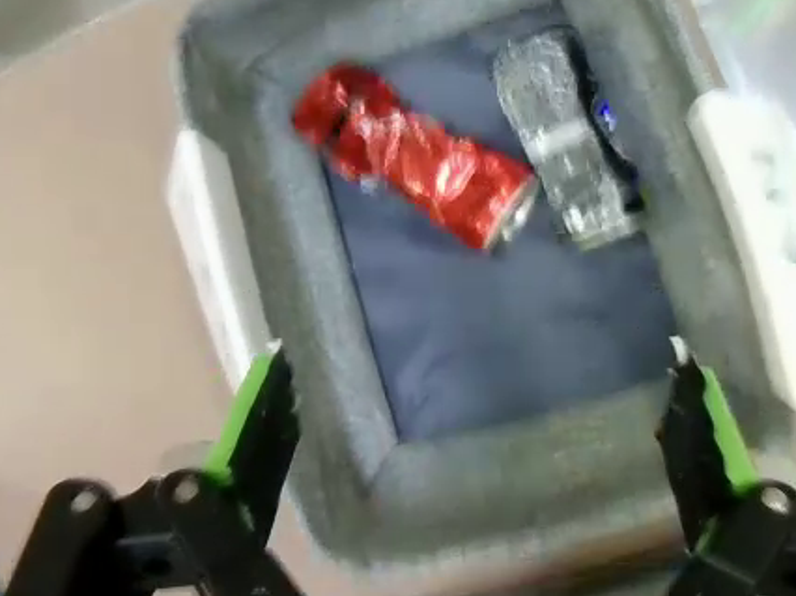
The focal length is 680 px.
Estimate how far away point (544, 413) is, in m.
0.340
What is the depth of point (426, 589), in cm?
34.8
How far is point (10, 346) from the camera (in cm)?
42.4
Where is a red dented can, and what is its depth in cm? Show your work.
Location: (473, 189)
Endpoints: (306, 92), (523, 224)
Size in pixels = √((523 − 306)² + (224 − 92)²) = 254 px
Real size ≈ 13.1 cm
Depth = focal length × real size ÷ size in pixels = 680 × 13.1 ÷ 254 = 35.1 cm
